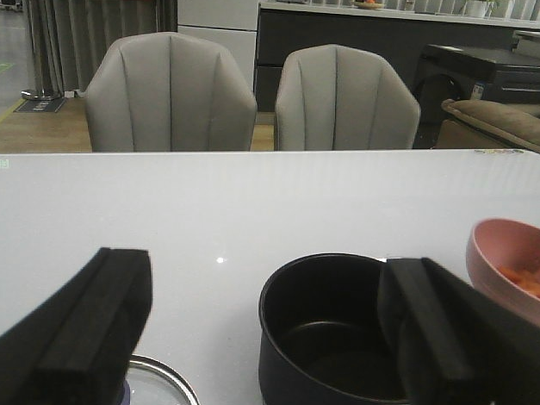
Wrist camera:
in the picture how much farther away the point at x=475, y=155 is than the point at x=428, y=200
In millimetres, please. The gap is 233 mm.
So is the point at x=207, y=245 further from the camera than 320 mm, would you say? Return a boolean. true
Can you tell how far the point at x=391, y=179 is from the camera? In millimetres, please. The point at x=391, y=179 sits about 828 mm away.
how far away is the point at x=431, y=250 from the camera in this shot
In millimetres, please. Roughly 617 mm from the viewpoint.
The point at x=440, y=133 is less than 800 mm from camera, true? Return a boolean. false
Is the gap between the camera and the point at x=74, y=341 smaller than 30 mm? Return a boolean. false
